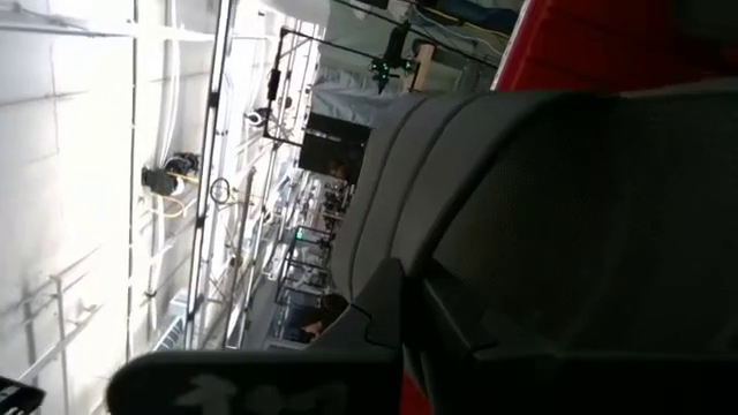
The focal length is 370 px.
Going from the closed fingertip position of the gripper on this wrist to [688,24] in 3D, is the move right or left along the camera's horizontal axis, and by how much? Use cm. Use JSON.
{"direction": "right", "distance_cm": 19.7}

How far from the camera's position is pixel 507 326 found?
64 millimetres

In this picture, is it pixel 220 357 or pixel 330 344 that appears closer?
pixel 220 357

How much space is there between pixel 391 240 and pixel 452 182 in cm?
2.9

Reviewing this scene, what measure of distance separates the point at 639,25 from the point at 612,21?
0.057 feet

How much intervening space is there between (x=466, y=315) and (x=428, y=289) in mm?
14

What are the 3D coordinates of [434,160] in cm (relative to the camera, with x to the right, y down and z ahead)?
(2.0, -1.5, 11.5)

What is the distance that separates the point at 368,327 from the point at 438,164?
63 millimetres

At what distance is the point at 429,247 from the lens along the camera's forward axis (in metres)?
0.10

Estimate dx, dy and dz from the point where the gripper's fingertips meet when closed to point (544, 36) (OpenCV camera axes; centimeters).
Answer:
(11.3, -14.1, 15.1)

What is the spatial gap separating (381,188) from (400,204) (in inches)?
0.71

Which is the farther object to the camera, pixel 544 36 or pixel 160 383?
pixel 544 36

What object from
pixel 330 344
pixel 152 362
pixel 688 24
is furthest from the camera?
pixel 688 24

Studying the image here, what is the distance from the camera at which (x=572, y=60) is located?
26.2 centimetres

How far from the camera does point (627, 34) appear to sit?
0.25 metres

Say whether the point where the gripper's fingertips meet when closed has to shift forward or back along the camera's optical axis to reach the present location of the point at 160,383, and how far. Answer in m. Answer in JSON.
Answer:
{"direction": "back", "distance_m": 0.075}

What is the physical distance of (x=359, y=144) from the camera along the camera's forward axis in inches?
156.70

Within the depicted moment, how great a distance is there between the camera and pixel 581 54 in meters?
0.26

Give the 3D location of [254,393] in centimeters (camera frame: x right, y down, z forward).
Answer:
(-1.1, 1.7, 3.5)

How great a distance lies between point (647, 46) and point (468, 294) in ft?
0.90

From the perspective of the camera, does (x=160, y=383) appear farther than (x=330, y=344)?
No

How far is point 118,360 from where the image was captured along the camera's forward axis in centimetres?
389.6

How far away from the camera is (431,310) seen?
0.08 metres

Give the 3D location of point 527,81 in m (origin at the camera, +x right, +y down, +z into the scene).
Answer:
(0.116, -0.094, 0.272)

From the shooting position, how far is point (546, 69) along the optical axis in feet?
0.88

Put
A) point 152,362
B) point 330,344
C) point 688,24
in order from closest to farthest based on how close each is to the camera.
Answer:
point 152,362 < point 330,344 < point 688,24

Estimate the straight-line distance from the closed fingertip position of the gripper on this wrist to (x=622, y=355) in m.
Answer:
0.08
